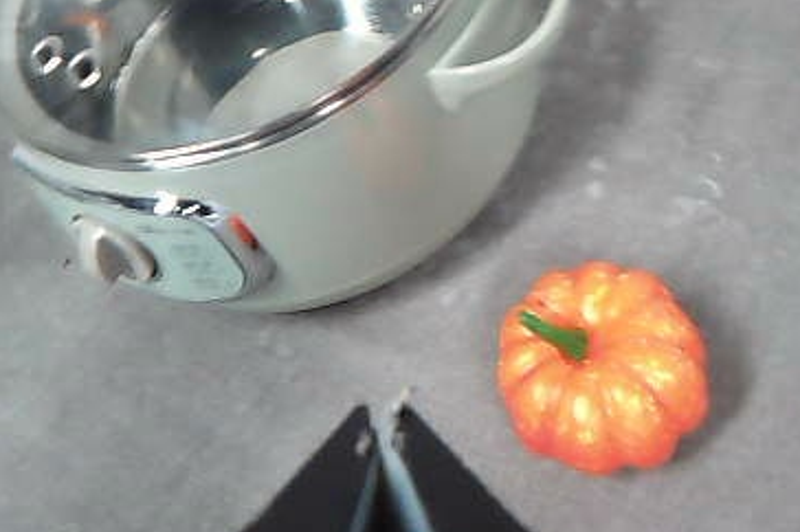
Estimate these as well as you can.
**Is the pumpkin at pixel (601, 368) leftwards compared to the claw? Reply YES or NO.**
NO.

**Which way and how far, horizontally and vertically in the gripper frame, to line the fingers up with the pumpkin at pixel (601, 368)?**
Move the gripper 3.2 inches to the right and 4.1 inches down.

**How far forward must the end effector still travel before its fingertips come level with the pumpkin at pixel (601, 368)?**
8.2 inches from the fingertips.

